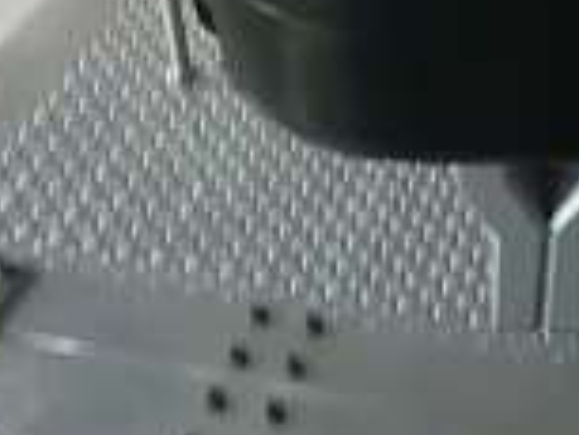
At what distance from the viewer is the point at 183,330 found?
0.607 m

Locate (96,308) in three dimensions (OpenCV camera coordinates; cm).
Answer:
(-10.0, 4.8, 62.5)

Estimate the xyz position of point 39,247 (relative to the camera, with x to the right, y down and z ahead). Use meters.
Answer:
(-0.136, 0.017, 0.664)

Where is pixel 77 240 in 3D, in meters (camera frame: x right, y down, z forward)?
(-0.116, 0.013, 0.665)

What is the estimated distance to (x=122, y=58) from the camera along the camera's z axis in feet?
2.623

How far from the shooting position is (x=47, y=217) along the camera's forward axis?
0.682 meters

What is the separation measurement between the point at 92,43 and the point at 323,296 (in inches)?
11.56

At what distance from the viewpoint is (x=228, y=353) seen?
1.944ft

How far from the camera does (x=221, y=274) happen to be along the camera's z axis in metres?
0.637

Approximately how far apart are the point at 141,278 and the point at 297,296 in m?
0.085

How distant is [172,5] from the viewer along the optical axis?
73.8 cm

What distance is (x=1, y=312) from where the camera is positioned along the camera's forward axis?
2.052ft

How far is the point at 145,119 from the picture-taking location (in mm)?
747

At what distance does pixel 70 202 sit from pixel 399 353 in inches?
8.81

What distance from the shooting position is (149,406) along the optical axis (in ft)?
1.875
